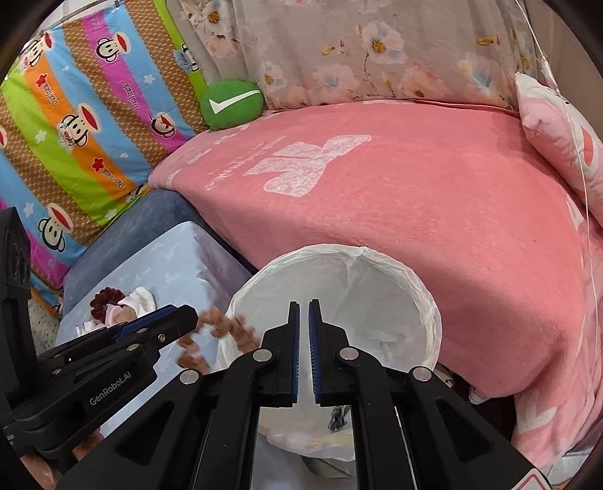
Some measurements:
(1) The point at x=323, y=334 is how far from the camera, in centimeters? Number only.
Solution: 9.4
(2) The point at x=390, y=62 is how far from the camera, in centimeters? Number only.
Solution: 55.1
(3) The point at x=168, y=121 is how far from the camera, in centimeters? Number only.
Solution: 89.7
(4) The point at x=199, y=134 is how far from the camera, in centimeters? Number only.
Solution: 106.4
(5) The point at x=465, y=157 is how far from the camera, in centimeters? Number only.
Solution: 32.9
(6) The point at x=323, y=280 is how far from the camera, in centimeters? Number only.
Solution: 34.9
